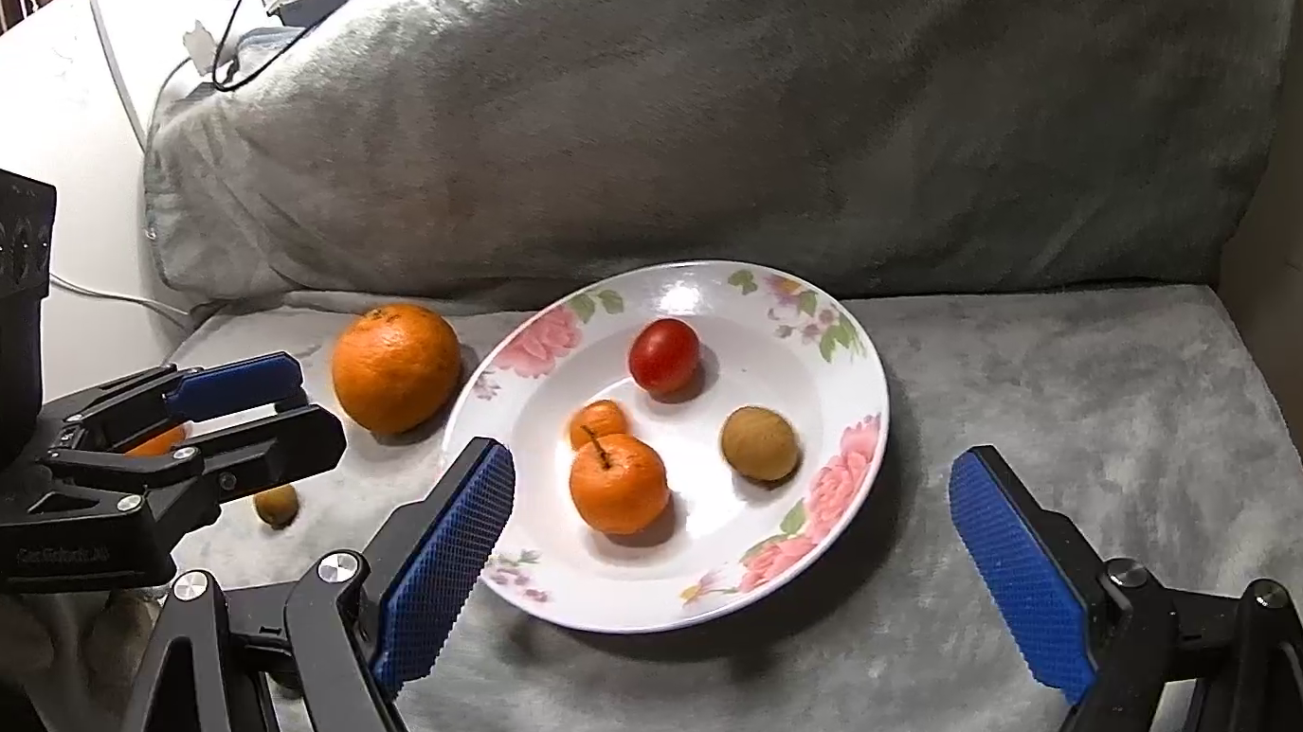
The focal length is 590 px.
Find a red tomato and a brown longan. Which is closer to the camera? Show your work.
Red tomato: pixel (665, 356), depth ≈ 24.5 cm
Brown longan: pixel (760, 444), depth ≈ 20.3 cm
Comparison: 20.3 < 24.5
Closer: brown longan
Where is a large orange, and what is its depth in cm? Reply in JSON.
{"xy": [395, 366], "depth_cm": 24.6}
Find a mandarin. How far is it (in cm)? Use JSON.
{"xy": [621, 482], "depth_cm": 19.0}
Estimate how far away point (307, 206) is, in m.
0.313
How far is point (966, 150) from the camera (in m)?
0.232
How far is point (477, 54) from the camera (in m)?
0.234
